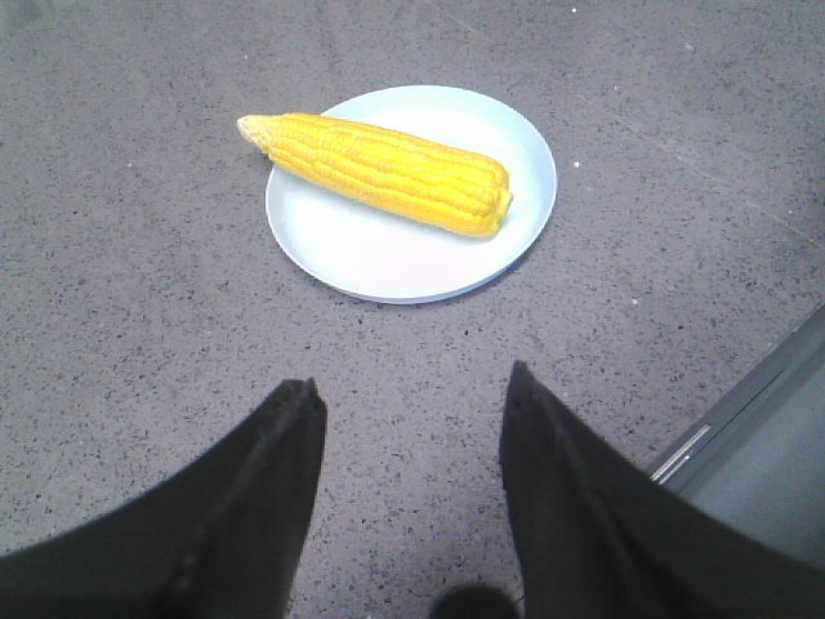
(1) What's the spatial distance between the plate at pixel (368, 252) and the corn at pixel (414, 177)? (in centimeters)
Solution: Around 5.6 cm, point to point.
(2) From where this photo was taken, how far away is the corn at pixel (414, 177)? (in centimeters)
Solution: Around 36.0 cm.
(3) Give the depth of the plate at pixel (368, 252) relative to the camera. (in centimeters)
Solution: 38.5 cm or so.
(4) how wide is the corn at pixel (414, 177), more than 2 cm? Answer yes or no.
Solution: Yes.
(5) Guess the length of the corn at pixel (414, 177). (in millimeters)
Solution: I'd guess 179 mm.
